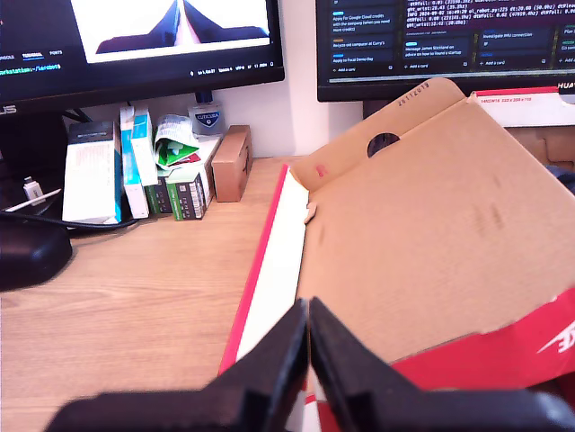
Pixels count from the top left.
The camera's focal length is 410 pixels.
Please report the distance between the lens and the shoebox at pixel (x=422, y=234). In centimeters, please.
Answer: 28 centimeters
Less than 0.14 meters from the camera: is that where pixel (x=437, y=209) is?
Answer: nope
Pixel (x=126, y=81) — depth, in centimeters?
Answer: 47 centimeters
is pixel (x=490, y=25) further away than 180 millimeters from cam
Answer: yep
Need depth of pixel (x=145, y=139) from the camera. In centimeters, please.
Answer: 43 centimeters
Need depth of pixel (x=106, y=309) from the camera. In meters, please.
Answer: 0.34 meters
